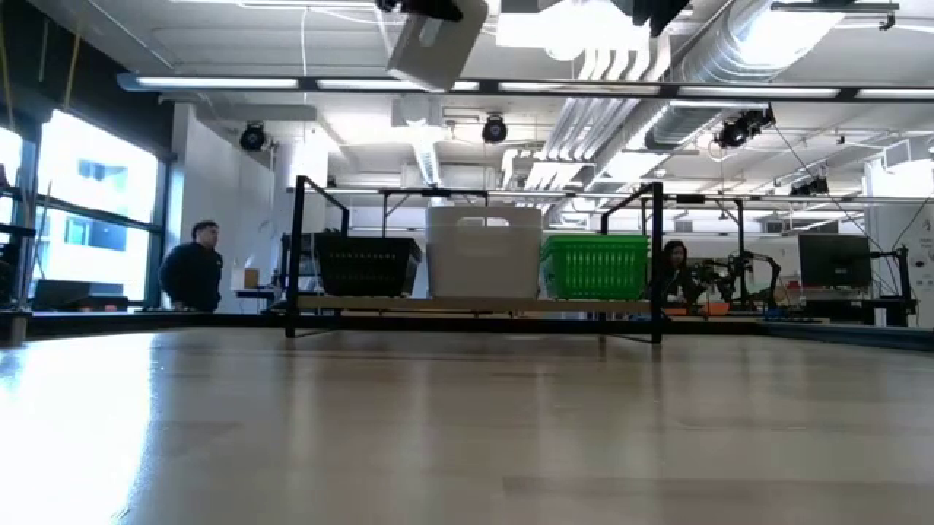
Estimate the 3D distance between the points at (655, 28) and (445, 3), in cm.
27.1
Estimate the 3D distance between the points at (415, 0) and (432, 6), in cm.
8.5
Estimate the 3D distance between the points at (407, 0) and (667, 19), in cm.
26.8
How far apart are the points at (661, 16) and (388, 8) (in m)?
0.36
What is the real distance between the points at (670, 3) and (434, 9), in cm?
28.4
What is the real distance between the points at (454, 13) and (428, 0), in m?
0.04
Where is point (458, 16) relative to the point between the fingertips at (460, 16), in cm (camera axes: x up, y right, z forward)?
-0.3, -0.2, -0.5
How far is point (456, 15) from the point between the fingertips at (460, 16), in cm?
1.0
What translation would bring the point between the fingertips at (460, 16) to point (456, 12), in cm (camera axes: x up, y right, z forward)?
0.0, -0.5, -1.0
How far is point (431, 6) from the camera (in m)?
0.59
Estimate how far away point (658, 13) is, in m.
0.45
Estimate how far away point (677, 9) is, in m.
0.44
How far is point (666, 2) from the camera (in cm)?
44.6
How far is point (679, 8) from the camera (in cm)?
44.1
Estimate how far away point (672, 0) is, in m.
0.44
